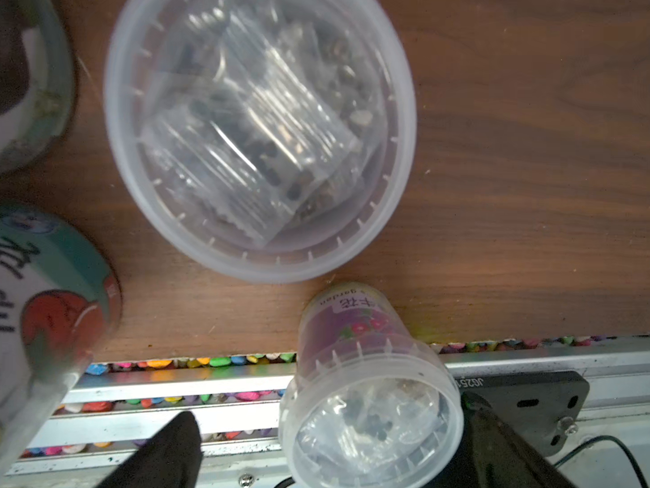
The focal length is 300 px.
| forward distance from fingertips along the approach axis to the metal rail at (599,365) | 9.8 cm |
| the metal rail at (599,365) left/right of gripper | right |
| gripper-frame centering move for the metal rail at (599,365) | right: 18.6 cm and down: 6.9 cm |
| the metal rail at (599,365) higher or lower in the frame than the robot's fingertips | higher |
